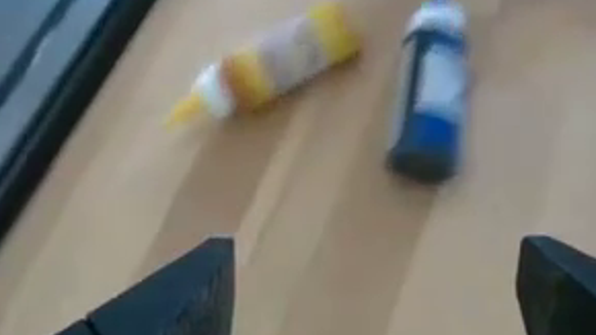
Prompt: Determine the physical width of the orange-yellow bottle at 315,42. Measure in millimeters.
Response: 34 millimeters

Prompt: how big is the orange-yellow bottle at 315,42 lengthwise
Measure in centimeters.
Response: 11.8 centimeters

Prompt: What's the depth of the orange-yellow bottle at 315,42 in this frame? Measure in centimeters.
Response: 37.6 centimeters

